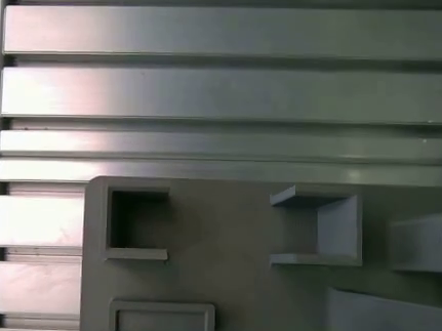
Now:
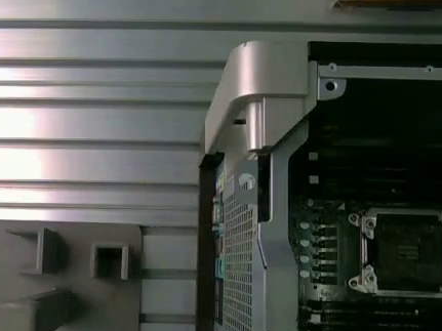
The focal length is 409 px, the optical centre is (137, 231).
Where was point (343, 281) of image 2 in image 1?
out of view
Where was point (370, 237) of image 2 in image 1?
out of view
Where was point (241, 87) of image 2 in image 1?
out of view
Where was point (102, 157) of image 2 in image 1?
[383, 85]
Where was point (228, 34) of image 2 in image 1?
out of view
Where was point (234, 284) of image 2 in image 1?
out of view
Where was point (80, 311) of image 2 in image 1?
hidden
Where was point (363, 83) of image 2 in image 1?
out of view
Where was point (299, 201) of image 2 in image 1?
out of view
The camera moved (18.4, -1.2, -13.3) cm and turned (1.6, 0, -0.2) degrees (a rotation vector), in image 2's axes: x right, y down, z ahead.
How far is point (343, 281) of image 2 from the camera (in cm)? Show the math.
In image 1: out of view, so can't triangulate
Estimated depth ≈ 34.5 cm
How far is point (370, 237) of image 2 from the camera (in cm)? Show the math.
In image 1: out of view, so can't triangulate
Estimated depth ≈ 34.7 cm
